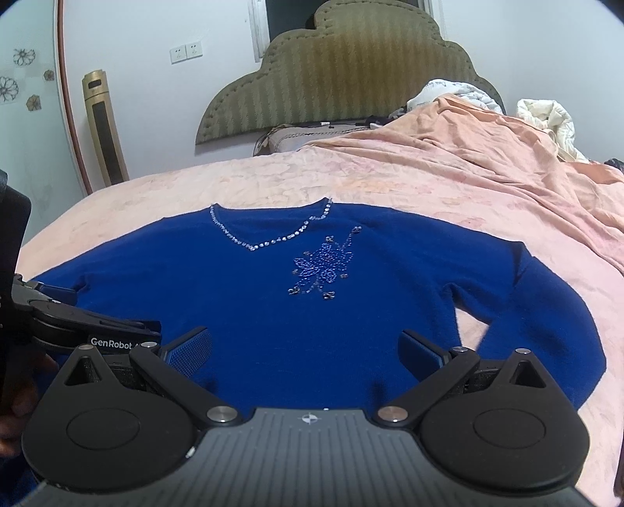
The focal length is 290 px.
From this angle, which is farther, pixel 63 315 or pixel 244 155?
pixel 244 155

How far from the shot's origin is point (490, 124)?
600mm

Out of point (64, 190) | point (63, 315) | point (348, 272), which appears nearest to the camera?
point (63, 315)

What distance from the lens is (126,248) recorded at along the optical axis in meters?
0.369

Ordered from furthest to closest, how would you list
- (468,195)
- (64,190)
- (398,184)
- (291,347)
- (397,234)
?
(64,190)
(398,184)
(468,195)
(397,234)
(291,347)

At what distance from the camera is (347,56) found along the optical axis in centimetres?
128.5

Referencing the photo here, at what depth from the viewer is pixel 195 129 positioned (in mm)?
1361

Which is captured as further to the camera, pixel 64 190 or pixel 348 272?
pixel 64 190

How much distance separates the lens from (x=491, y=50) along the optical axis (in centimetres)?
136.6

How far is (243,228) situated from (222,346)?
0.663 ft

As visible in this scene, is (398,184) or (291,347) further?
(398,184)

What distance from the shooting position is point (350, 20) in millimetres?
1170

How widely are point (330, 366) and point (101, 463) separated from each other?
171 millimetres

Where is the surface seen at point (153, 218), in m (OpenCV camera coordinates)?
(-0.281, -0.079, 0.471)

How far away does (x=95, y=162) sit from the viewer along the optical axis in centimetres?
127.6

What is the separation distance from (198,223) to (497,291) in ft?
1.287

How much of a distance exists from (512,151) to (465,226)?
39.4 centimetres

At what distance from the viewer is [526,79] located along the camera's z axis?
1.366 m

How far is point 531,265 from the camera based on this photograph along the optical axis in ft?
0.605

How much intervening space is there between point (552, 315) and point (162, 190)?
73.0cm

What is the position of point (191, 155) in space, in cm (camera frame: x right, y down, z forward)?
(-64.4, -58.2, 143.1)

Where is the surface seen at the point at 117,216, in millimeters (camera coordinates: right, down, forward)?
(-401, -95, 512)

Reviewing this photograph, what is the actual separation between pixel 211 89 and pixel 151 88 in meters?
0.343
